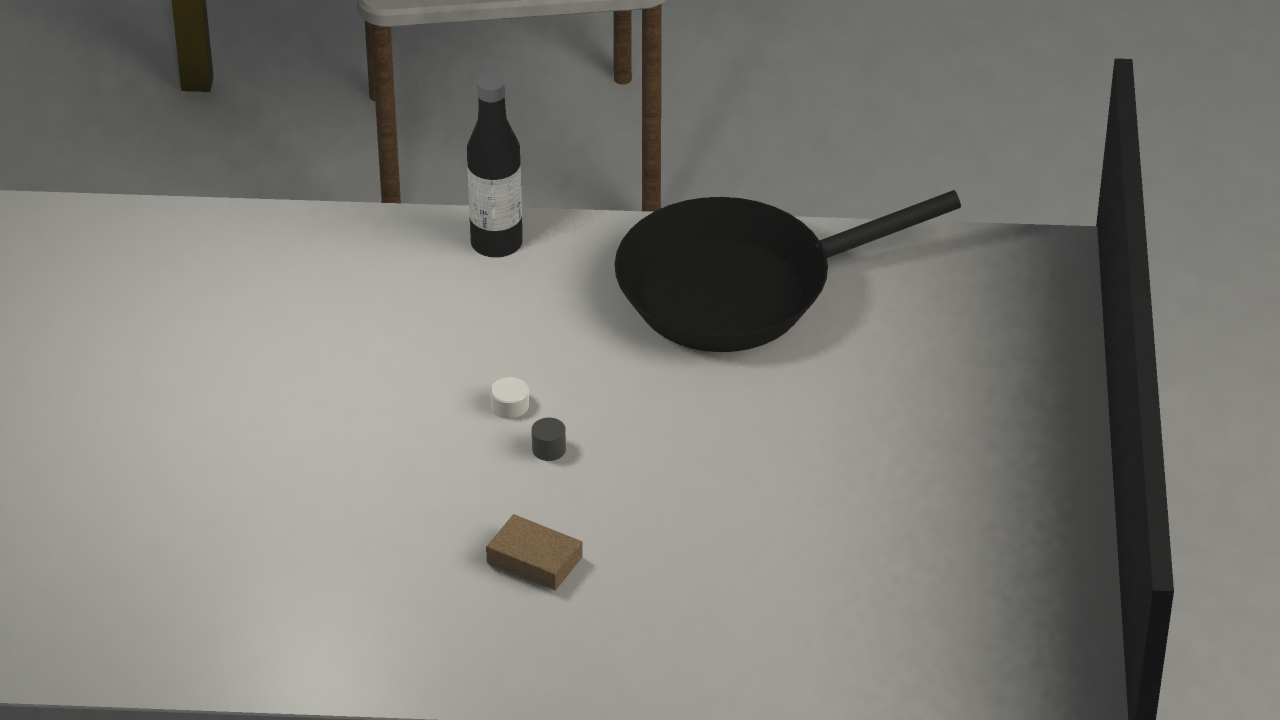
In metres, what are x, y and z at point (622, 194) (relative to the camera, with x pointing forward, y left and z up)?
(5.471, 0.026, 0.248)

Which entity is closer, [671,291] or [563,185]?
[671,291]

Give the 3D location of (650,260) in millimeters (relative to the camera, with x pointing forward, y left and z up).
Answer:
(4166, -12, 113)

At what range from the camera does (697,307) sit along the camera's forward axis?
4.111 meters

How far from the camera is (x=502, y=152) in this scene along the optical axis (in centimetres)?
408.5

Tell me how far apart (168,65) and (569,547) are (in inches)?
83.40

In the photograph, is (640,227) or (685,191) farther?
(685,191)

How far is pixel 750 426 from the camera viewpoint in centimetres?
397.3

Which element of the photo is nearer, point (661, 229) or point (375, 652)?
point (375, 652)

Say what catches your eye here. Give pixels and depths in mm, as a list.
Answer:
- bottle (494,175): 4099 mm
- box (534,552): 3796 mm

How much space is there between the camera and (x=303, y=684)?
369.3 centimetres

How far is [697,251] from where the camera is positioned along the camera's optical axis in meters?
4.182

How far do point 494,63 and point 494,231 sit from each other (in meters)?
1.586

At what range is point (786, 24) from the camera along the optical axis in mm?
5781

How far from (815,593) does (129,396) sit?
801 millimetres

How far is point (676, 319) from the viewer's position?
4.096 m

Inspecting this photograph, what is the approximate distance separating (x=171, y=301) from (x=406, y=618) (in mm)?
571

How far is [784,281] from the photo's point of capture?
4.144m
